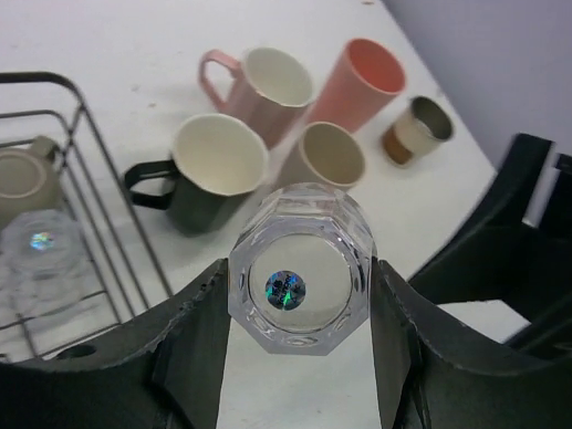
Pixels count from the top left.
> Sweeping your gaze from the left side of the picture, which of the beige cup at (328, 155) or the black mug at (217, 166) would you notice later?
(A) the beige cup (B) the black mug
A
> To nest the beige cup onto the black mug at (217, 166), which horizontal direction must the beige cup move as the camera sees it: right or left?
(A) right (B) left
B
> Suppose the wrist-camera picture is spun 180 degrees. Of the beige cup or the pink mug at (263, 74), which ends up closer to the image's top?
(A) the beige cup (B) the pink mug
A
